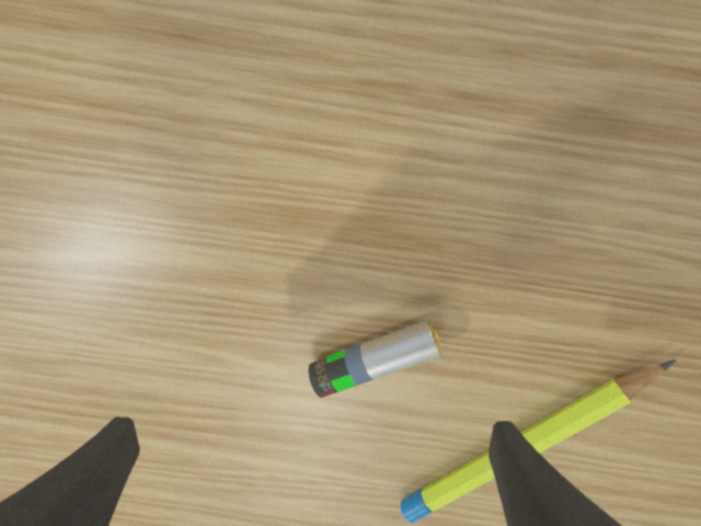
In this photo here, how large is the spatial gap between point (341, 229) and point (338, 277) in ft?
0.063

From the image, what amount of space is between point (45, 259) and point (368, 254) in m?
0.122

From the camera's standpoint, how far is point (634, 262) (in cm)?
16.8

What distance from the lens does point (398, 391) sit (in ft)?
0.643

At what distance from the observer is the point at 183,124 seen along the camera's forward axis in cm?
15.6

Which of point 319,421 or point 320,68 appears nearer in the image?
point 320,68

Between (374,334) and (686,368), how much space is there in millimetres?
123

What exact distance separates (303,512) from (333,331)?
4.09 inches

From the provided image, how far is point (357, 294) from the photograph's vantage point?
0.585ft

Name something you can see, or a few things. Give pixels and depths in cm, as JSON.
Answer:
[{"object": "battery", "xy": [375, 358], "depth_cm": 17.4}, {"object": "pencil", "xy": [537, 436], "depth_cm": 19.2}]

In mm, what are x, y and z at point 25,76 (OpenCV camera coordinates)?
(-104, -60, 152)

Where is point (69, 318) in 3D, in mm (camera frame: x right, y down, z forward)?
(-112, 22, 189)

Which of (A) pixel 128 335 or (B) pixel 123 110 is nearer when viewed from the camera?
(B) pixel 123 110

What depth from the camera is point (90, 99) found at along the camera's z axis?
0.504 ft

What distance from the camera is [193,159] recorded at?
0.160 meters

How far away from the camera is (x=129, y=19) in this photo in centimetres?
14.4

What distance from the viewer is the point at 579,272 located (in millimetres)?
170
